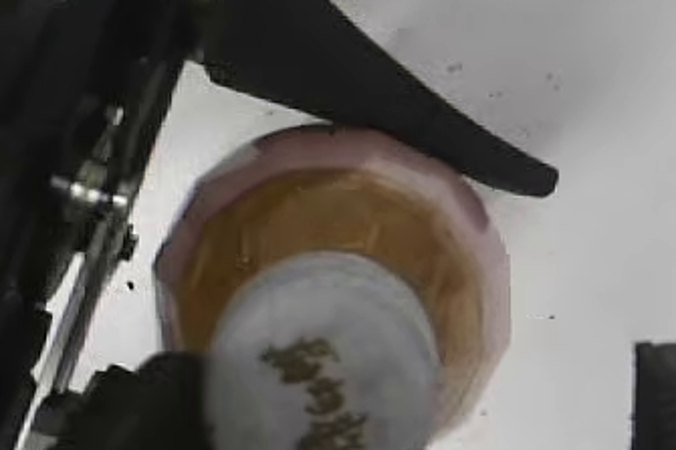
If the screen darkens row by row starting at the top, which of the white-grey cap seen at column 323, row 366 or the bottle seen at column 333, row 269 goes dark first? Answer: the bottle
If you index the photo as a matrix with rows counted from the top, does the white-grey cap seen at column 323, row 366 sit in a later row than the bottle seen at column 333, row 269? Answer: yes
